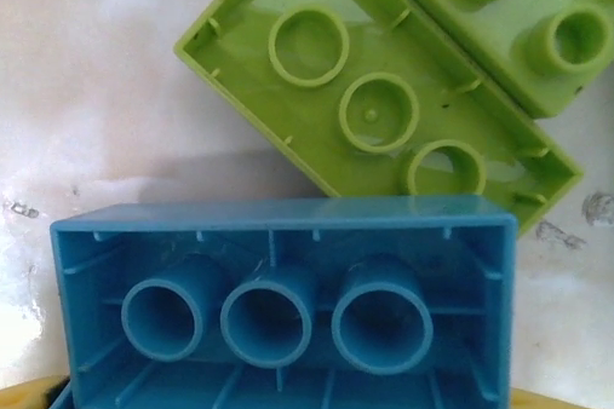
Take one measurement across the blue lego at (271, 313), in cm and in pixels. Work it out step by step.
Real size ≈ 6.2 cm
Endpoints: (63, 304), (510, 325)
Size in the image = √((510 - 63)² + (325 - 304)²) = 447 px
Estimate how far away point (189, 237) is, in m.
0.083
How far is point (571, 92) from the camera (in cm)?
7.2
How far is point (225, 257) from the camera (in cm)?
8.2
